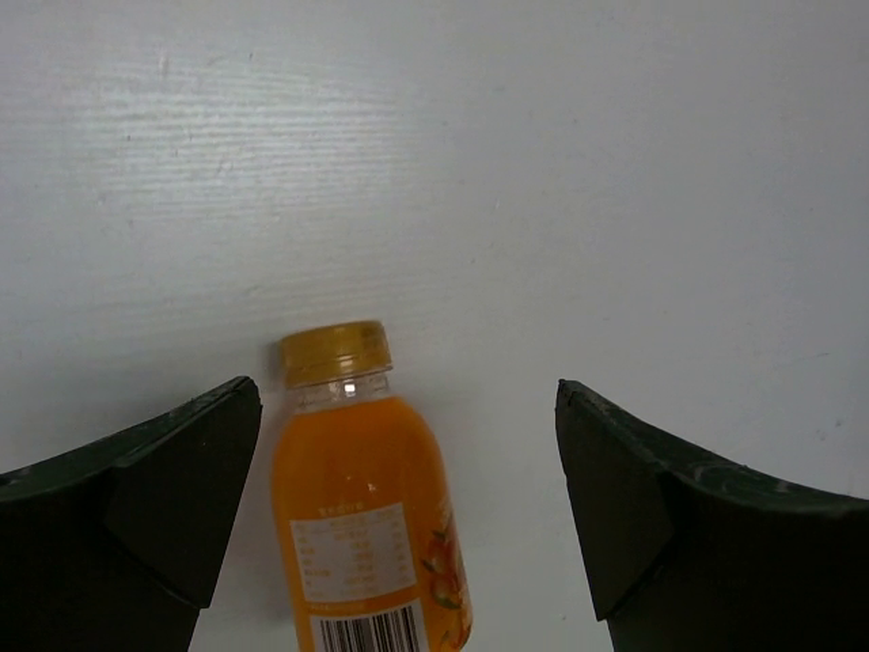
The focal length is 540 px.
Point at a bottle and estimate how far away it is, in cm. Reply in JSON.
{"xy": [360, 496], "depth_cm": 16.6}
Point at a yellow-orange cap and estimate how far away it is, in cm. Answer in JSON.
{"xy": [327, 353], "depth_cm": 18.1}
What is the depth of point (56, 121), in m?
0.174
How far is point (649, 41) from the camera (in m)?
0.255
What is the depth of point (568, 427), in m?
0.136
